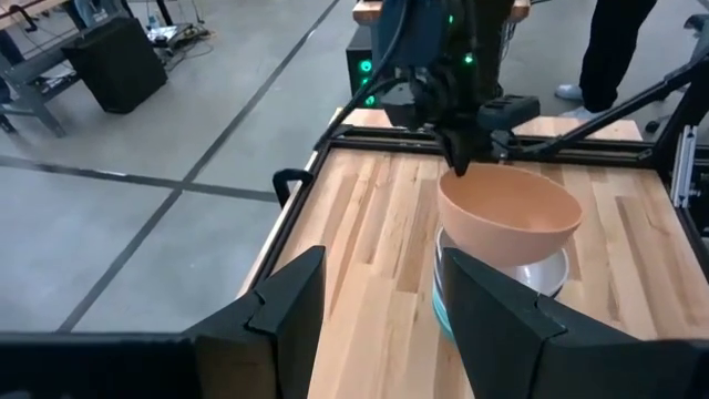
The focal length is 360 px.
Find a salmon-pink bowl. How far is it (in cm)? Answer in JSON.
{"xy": [511, 214], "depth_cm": 40.8}
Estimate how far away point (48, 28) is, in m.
3.184
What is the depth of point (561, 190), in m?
0.386
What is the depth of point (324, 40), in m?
3.803
